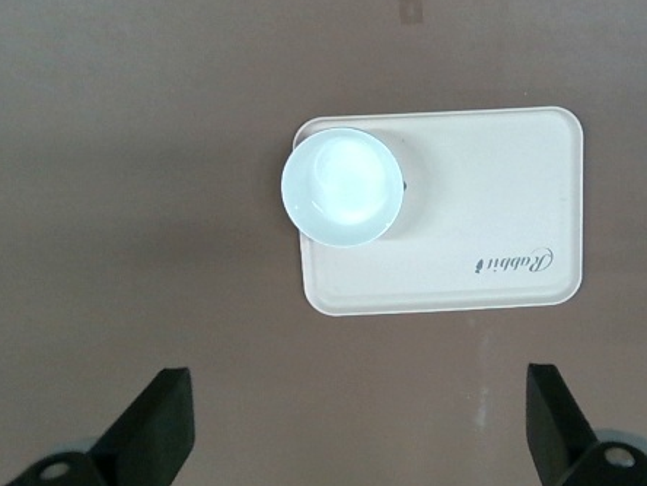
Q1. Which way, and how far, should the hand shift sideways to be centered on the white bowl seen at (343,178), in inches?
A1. 1.9 inches to the left.

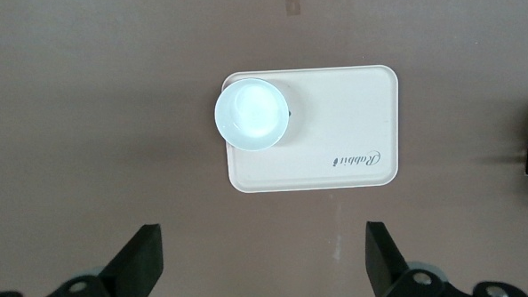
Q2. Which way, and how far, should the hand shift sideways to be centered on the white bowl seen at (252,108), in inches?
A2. 2.0 inches to the left.

